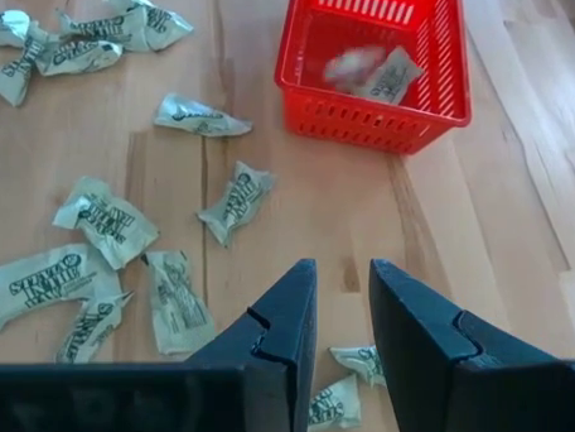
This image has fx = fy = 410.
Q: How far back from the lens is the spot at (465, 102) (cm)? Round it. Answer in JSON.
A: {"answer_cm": 23}
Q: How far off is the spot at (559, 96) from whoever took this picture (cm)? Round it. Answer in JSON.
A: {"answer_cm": 32}
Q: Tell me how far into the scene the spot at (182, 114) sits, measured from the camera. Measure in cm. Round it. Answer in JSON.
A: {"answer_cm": 26}
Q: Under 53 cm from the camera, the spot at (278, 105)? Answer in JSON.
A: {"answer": true}
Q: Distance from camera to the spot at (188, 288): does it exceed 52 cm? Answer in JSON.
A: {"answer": false}
